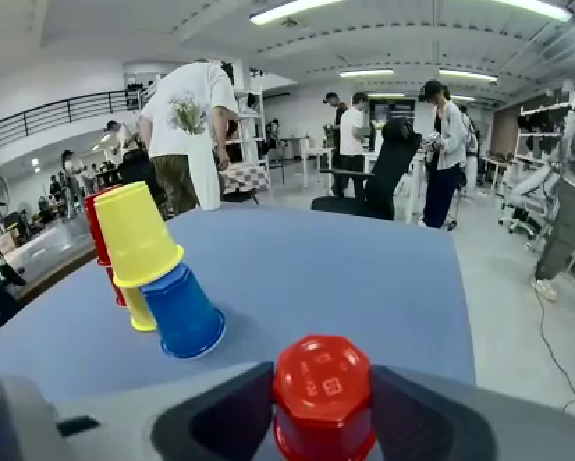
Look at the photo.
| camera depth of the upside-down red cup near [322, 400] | 7 cm. |
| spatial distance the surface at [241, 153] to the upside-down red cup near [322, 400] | 433 cm. |
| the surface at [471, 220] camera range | 224 cm. |
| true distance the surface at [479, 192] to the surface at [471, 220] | 228 cm. |
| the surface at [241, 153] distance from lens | 402 cm. |
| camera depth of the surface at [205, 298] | 20 cm. |
